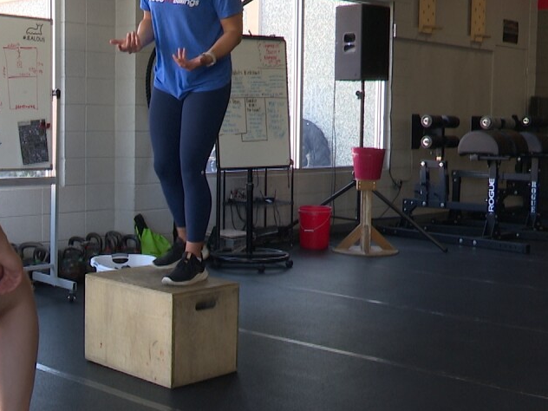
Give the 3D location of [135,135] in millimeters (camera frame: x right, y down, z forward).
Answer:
(-910, -460, 5280)

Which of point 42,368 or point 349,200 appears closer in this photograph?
point 42,368

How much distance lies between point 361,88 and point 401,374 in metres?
4.35

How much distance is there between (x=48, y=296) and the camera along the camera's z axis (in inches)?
172

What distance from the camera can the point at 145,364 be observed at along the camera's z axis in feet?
9.66

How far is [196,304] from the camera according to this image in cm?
289

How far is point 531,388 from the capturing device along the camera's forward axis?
3.03 m

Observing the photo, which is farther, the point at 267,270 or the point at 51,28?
the point at 267,270

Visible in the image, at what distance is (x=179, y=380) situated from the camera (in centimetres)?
286

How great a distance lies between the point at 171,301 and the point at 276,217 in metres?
3.92

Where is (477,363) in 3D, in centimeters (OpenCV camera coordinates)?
(79, 62, 332)

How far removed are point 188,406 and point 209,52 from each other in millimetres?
1167

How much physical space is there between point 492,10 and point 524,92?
1227 mm

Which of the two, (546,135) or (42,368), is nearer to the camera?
(42,368)

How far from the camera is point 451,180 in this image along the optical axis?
858cm

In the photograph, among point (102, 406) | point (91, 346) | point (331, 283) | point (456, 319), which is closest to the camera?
point (102, 406)

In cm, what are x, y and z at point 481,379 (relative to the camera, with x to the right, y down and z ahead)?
(76, 64, 311)

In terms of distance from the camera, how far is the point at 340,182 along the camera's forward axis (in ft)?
24.2

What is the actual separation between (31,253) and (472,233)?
12.8ft

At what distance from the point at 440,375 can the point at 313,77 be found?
14.4 ft

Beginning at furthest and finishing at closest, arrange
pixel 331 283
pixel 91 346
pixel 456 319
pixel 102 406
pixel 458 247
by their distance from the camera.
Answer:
pixel 458 247 > pixel 331 283 > pixel 456 319 > pixel 91 346 > pixel 102 406

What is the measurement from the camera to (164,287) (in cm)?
286

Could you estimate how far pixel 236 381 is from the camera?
2984 mm
